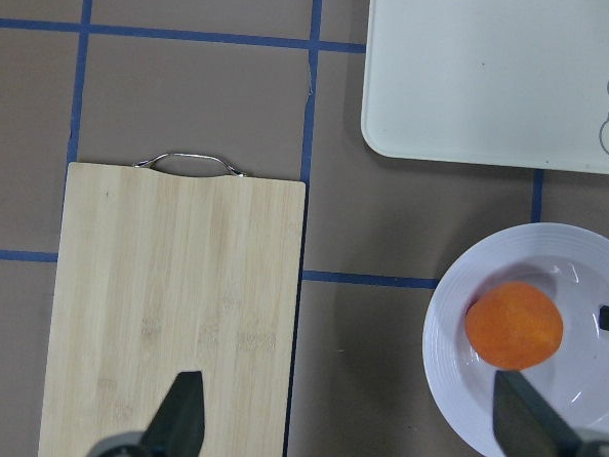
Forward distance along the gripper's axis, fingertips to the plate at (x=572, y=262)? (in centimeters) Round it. 30 centimeters
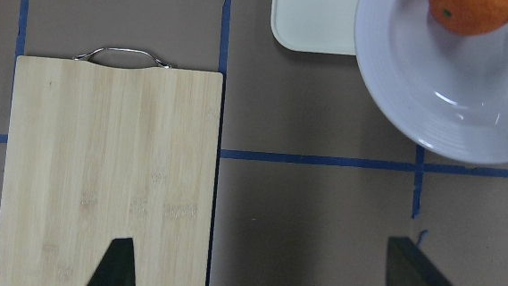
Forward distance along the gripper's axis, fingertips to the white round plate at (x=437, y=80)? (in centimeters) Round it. 24 centimeters
